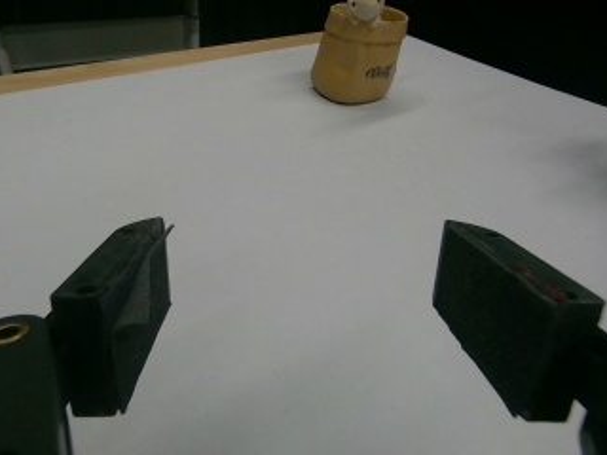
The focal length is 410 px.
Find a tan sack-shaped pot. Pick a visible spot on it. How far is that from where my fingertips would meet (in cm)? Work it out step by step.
Where the fingertips would meet: at (297, 255), depth ≈ 11.4 cm
Tan sack-shaped pot: at (361, 46), depth ≈ 37.5 cm
Forward = object depth - fingertip depth = 37.5 - 11.4 = 26.1 cm
Right of the fingertips ≈ 8.1 cm
Down from the fingertips ≈ -17.4 cm
Distance = √(forward² + right² + down²) = √(26.1² + 8.1² + (-17.4)²) = 32.4 cm
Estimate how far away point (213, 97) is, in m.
0.400
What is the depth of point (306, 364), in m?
0.188
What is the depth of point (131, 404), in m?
0.166
